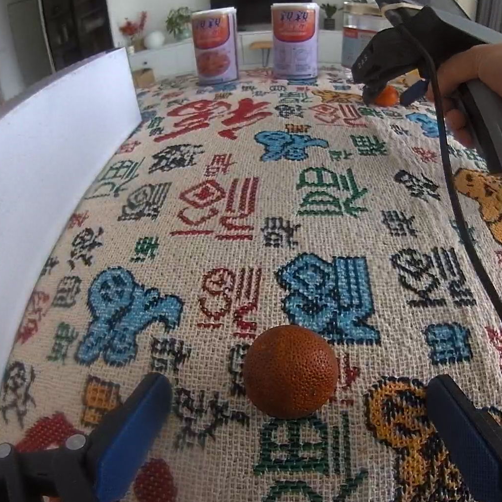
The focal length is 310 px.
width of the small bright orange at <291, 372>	3.1 cm
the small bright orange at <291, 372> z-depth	9.0 cm
